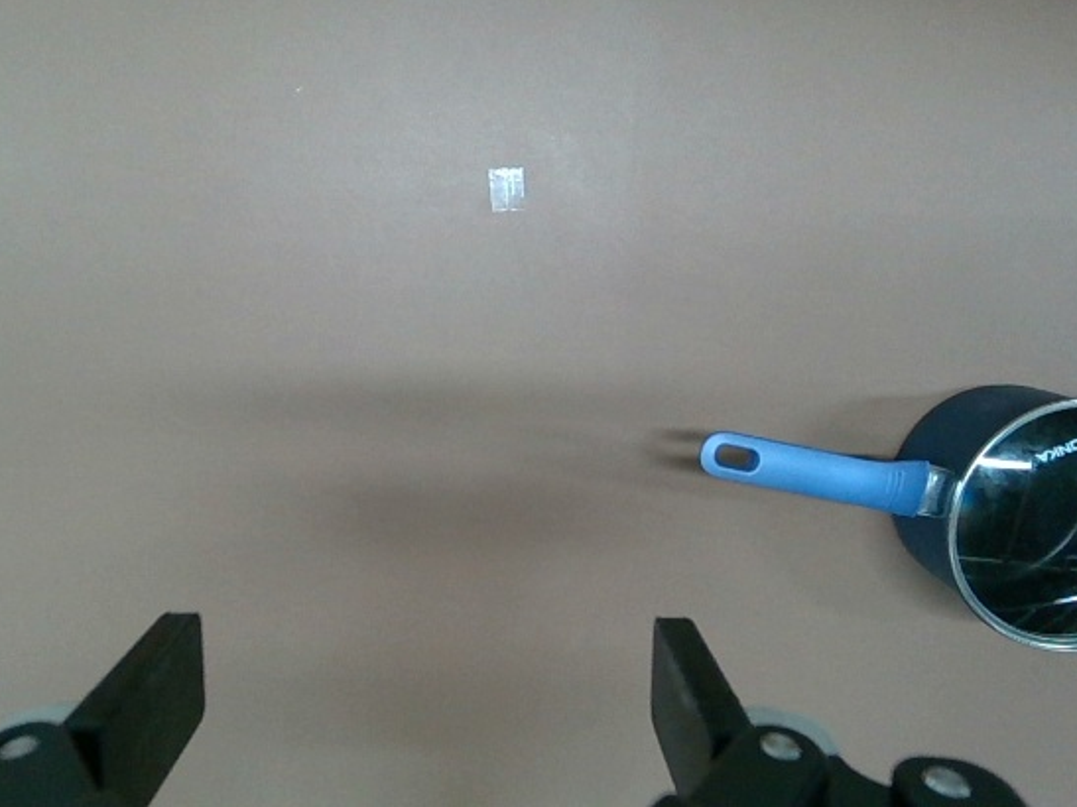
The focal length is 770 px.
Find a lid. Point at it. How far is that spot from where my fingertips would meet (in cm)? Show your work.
Where the fingertips would meet: at (430, 631), depth: about 16.4 cm
Lid: at (1026, 500), depth: about 50.0 cm
Forward = object depth - fingertip depth = 50.0 - 16.4 = 33.6 cm
Right of the fingertips: about 37.3 cm
Down from the fingertips: about 4.2 cm
Distance = sqrt(forward^2 + right^2 + down^2) = sqrt(33.6^2 + 37.3^2 + 4.2^2) = 50.4 cm
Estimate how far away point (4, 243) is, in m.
0.547
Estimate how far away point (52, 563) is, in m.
0.578
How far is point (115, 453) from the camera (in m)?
0.567
